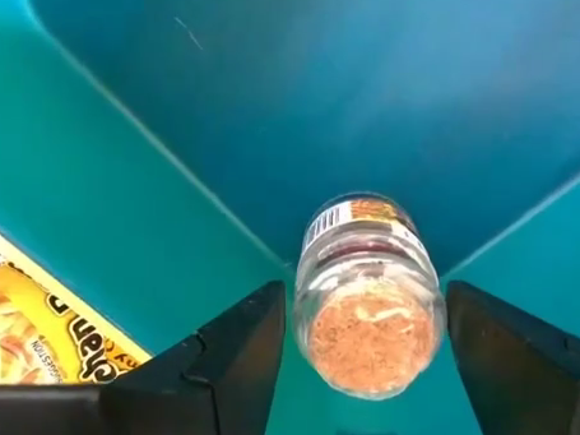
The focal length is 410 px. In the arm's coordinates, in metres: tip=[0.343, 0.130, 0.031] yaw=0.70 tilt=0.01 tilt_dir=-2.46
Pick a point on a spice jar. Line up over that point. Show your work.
Spice jar: at (369, 297)
Spot straight below the gripper: (369, 297)
Error right in the picture: about -0.002 m
Error up in the picture: about 0.011 m
Picture right, in the arm's axes = (cos(yaw), sin(yaw)) = (cos(0.70), sin(0.70)) = (0.765, 0.644)
Picture up, in the arm's axes = (-sin(yaw), cos(yaw)) = (-0.644, 0.765)
Move = error right * picture right + error up * picture up = -0.002 * (0.765, 0.644) + 0.011 * (-0.644, 0.765) = (-0.009, 0.007) m
Target = tip + move = (0.343, 0.130) + (-0.009, 0.007) = (0.334, 0.137) m
Distance to move = sqrt((-0.009)^2 + 0.007^2) = 0.011 m
Lined up already (within 0.02 m)? 0.011 < 0.02, so yes
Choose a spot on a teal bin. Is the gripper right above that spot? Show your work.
Teal bin: at (340, 107)
Spot straight below the gripper: (369, 297)
Error right in the picture: about -0.007 m
Error up in the picture: about 0.045 m
Picture right, in the arm's axes = (cos(yaw), sin(yaw)) = (cos(0.70), sin(0.70)) = (0.765, 0.644)
Picture up, in the arm's axes = (-sin(yaw), cos(yaw)) = (-0.644, 0.765)
Move = error right * picture right + error up * picture up = -0.007 * (0.765, 0.644) + 0.045 * (-0.644, 0.765) = (-0.034, 0.030) m
Target = tip + move = (0.343, 0.130) + (-0.034, 0.030) = (0.309, 0.160) m
Distance to move = sqrt((-0.034)^2 + 0.030^2) = 0.045 m
Lined up (within 0.02 m)? 0.045 >= 0.02, so no
